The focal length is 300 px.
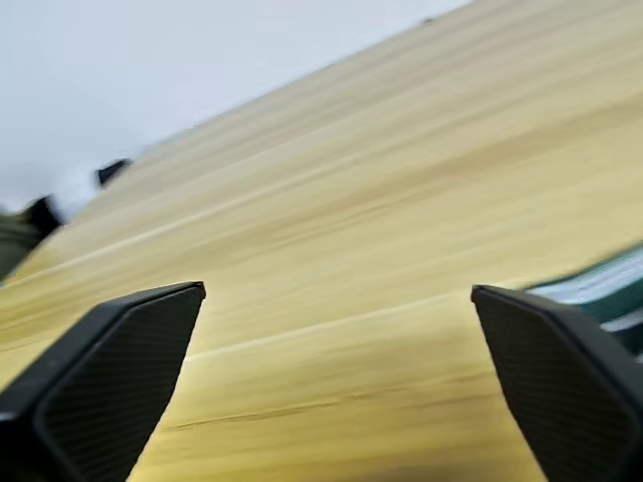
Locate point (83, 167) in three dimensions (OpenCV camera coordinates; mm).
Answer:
(-624, -240, 783)

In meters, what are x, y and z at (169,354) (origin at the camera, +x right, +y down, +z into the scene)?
(-0.041, 0.025, 0.079)

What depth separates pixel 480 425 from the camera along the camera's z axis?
11.8cm

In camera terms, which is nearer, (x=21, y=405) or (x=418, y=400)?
(x=21, y=405)

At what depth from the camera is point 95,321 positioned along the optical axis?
0.06m

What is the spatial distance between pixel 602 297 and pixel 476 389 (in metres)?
0.07

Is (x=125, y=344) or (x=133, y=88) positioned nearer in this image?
(x=125, y=344)

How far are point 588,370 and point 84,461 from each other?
0.09 metres

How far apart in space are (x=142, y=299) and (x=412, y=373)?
0.12 metres

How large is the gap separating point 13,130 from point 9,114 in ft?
0.12

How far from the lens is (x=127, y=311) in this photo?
64mm

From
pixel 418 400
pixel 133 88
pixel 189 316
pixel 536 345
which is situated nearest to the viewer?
pixel 536 345

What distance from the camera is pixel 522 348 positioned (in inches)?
2.81

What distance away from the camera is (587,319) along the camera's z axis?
0.06m

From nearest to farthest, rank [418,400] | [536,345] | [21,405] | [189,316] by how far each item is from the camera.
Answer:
[21,405] < [536,345] < [189,316] < [418,400]

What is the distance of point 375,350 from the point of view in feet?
0.51

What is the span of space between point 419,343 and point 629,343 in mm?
82

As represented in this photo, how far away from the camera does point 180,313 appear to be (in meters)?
0.09

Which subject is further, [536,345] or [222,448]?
[222,448]

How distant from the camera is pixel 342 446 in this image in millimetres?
128

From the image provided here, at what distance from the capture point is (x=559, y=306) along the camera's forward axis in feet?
0.22

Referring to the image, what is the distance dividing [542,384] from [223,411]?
14.6 centimetres

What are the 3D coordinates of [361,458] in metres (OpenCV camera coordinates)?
(0.014, 0.080, 0.123)
